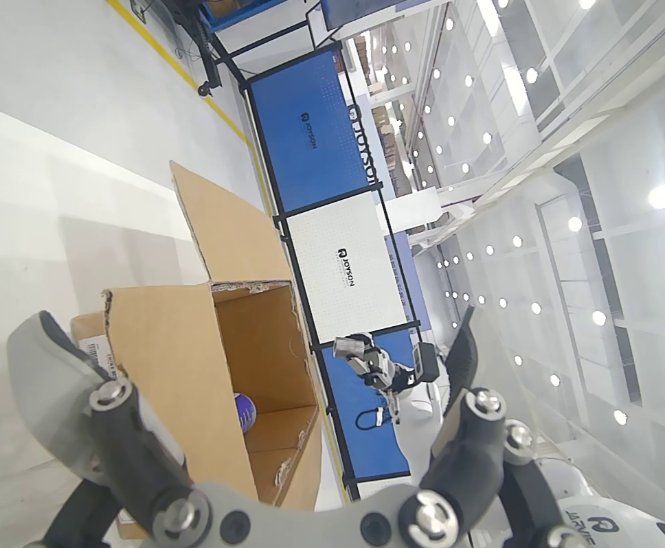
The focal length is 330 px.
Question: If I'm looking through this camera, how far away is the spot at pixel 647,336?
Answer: 13.6 feet

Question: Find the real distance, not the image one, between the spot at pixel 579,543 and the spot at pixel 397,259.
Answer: 10.7 feet

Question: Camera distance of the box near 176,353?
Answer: 0.7 feet

